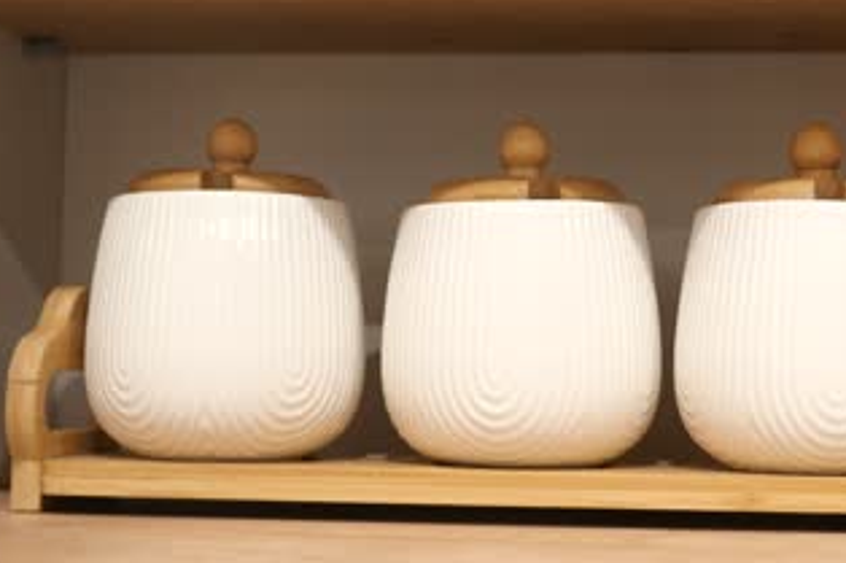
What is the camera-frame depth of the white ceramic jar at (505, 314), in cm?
82.7
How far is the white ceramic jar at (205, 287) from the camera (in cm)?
84.8
